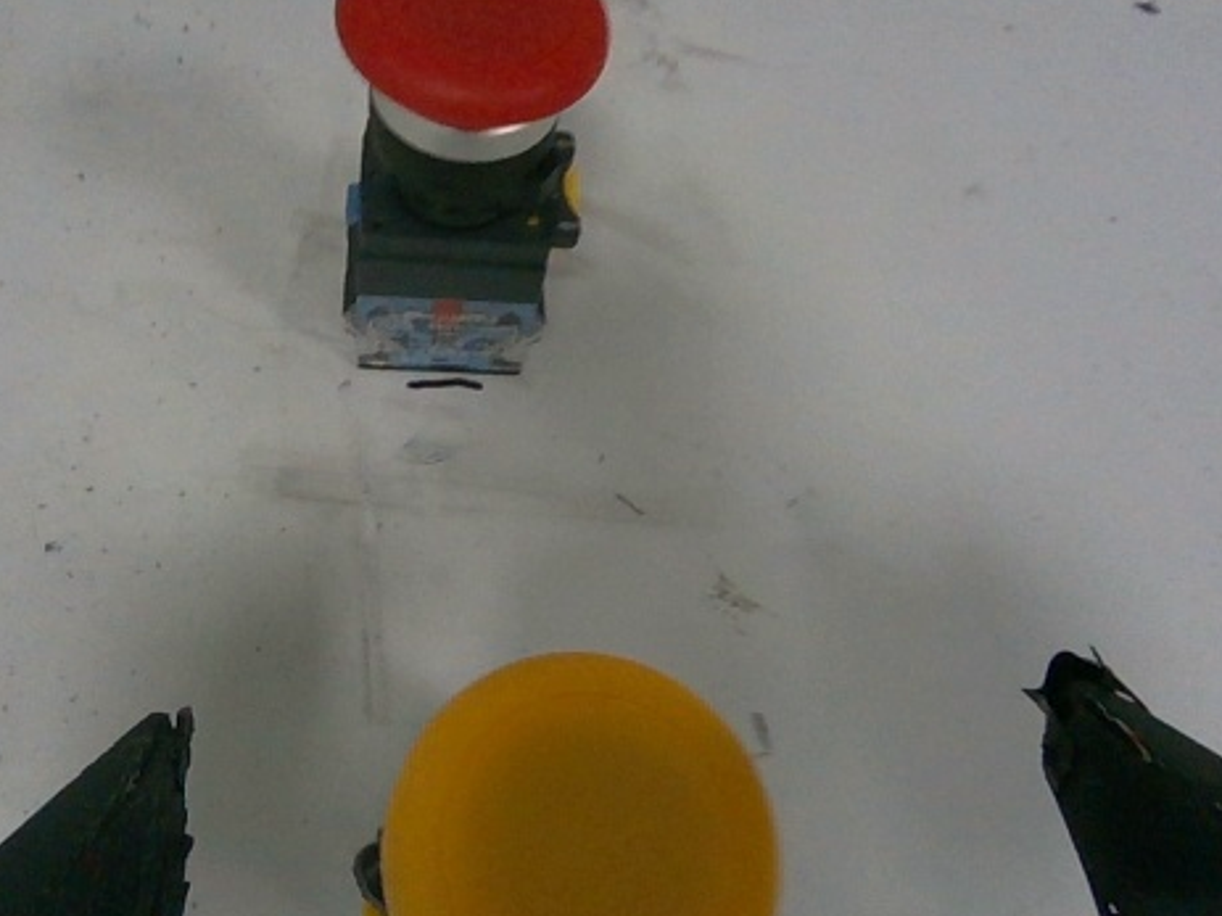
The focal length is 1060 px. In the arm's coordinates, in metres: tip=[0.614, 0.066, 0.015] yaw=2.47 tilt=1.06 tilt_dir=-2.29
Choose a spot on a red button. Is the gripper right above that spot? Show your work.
Red button: at (465, 130)
Spot straight below the gripper: (566, 729)
Offset right in the picture ≈ -0.012 m
Offset up in the picture ≈ 0.085 m
Picture right, in the arm's axes = (cos(yaw), sin(yaw)) = (cos(2.47), sin(2.47)) = (-0.783, 0.622)
Picture up, in the arm's axes = (-sin(yaw), cos(yaw)) = (-0.622, -0.783)
Move = offset right · picture right + offset up · picture up = -0.012 · (-0.783, 0.622) + 0.085 · (-0.622, -0.783) = (-0.043, -0.074) m
Target = tip + move = (0.614, 0.066) + (-0.043, -0.074) = (0.571, -0.008) m
Length of the move = √((-0.043)² + (-0.074)²) = 0.086 m
Lined up (within 0.02 m)? 0.086 ≥ 0.02, so no
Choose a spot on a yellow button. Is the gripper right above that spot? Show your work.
Yellow button: at (576, 893)
Spot straight below the gripper: (566, 729)
Offset right in the picture ≈ 0.000 m
Offset up in the picture ≈ -0.015 m
Picture right, in the arm's axes = (cos(yaw), sin(yaw)) = (cos(2.47), sin(2.47)) = (-0.783, 0.622)
Picture up, in the arm's axes = (-sin(yaw), cos(yaw)) = (-0.622, -0.783)
Move = offset right · picture right + offset up · picture up = 0.000 · (-0.783, 0.622) + (-0.015) · (-0.622, -0.783) = (0.009, 0.012) m
Target = tip + move = (0.614, 0.066) + (0.009, 0.012) = (0.623, 0.078) m
Length of the move = √(0.009² + 0.012²) = 0.015 m
Lined up (within 0.02 m)? 0.015 < 0.02, so yes
